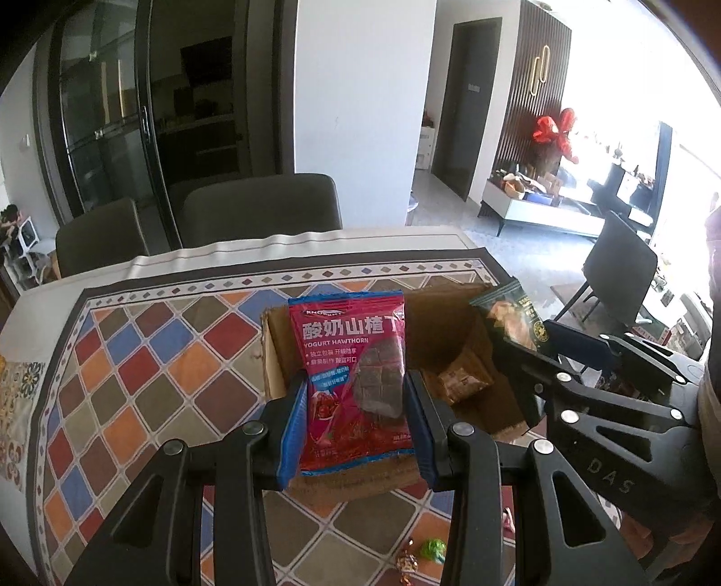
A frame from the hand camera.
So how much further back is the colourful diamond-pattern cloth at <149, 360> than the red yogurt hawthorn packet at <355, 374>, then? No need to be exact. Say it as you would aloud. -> twenty-two centimetres
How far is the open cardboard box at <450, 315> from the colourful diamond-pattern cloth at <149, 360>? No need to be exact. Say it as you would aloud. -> forty-two centimetres
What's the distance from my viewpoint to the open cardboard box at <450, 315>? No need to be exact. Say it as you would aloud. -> twenty-eight centimetres
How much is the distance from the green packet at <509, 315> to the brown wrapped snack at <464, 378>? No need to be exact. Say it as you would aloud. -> seventeen centimetres
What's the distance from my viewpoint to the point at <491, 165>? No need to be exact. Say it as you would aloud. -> two hundred four centimetres
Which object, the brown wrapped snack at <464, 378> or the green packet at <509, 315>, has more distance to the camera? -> the brown wrapped snack
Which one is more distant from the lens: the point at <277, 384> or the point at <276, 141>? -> the point at <276, 141>
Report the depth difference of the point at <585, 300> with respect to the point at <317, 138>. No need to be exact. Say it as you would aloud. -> fifty-one centimetres
